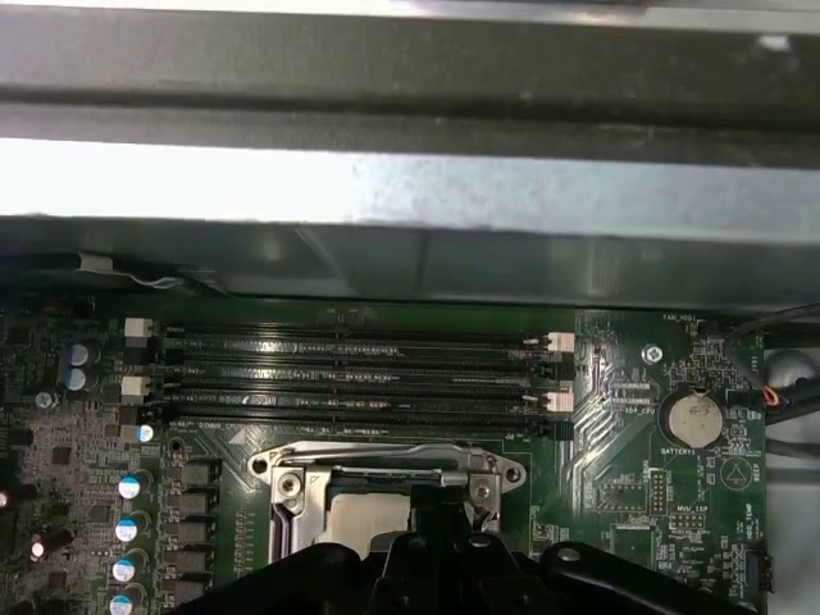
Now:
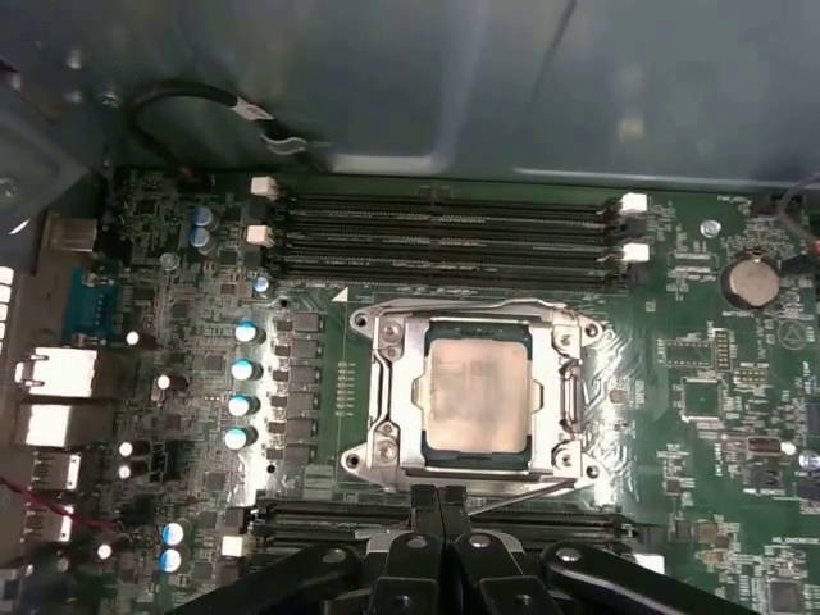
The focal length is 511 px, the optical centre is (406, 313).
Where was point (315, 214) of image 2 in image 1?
[206, 347]
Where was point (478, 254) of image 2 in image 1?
[388, 391]
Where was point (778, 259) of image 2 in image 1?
[726, 388]
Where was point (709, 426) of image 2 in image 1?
hidden
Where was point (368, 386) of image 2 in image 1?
[267, 540]
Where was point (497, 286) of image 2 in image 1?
[411, 423]
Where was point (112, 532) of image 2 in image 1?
out of view
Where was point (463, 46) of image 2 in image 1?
[314, 246]
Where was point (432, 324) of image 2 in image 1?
[335, 476]
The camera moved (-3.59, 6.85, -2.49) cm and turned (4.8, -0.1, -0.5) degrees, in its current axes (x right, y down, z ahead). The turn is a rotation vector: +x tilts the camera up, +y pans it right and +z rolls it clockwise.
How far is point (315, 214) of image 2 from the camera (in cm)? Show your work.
Match in image 1: (206, 347)
Lens distortion: small
Corrected for the turn = (206, 347) rotated by (-4.8, 0.1, 0.5) degrees = (205, 389)
Disparity in y = 389 - 214 = 175 px
Pixels from centre = 389 - 313 = 76 px
Depth = (focal length * move down - pixels from centre * move ahead) / disparity = (511 * 6.85 - 76 * (-2.49)) / 175 = (3500.35 - (-189.24)) / 175 = 3689.59 / 175 = 21.1 cm
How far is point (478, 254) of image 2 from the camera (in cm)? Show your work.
Match in image 1: (388, 391)
Lens distortion: small
Corrected for the turn = (388, 391) rotated by (-4.8, 0.1, 0.5) degrees = (388, 435)
Disparity in y = 435 - 254 = 181 px
Pixels from centre = 435 - 313 = 122 px
Depth = (focal length * move down - pixels from centre * move ahead) / disparity = (511 * 6.85 - 122 * (-2.49)) / 181 = (3500.35 - (-303.78)) / 181 = 3804.13 / 181 = 21.0 cm
